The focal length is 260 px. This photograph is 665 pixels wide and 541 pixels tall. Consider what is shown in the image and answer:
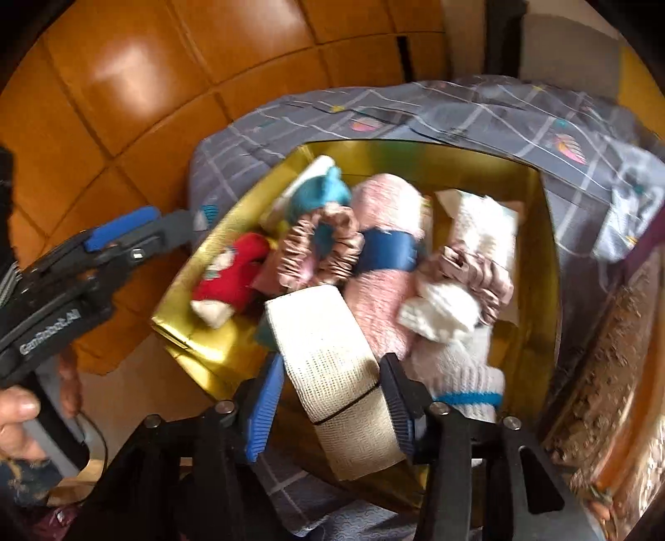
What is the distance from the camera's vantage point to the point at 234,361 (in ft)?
0.656

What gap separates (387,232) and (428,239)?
1.57 inches

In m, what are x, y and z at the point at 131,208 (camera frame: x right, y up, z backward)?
(-0.661, 0.271, -0.623)

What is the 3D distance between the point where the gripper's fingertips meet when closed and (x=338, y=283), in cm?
5.3

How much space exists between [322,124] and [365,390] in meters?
0.499

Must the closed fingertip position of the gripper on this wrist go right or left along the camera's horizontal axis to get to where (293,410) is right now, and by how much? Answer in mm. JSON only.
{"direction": "left", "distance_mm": 27}

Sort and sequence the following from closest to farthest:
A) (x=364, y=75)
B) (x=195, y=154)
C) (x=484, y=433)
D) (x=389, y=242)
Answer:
(x=484, y=433)
(x=389, y=242)
(x=195, y=154)
(x=364, y=75)

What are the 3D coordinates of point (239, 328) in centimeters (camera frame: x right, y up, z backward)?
(-8.1, -3.3, -21.5)

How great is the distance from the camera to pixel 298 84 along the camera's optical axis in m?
0.667

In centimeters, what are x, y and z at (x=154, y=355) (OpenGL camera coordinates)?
(-81.3, -30.0, -94.9)

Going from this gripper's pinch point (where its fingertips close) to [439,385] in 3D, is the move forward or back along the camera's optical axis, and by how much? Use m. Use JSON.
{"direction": "back", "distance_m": 0.022}

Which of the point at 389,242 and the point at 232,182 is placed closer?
the point at 389,242

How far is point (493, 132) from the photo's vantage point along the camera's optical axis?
27.8 centimetres

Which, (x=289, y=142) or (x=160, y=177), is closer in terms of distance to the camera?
(x=289, y=142)

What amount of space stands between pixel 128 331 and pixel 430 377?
1281mm

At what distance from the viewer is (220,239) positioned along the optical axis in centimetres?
23.4

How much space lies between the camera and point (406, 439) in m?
0.070

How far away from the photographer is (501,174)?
188 millimetres

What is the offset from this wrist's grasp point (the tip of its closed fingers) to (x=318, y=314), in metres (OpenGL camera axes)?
(-0.008, 0.024, -0.007)

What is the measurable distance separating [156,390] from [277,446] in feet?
3.451

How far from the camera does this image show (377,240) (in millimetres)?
155

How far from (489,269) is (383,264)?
63 mm

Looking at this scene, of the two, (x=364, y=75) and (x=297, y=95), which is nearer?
(x=297, y=95)

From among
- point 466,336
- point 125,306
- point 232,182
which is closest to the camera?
point 466,336

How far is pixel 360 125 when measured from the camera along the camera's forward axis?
38.8 cm

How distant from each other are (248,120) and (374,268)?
0.737 m

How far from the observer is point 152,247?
103mm
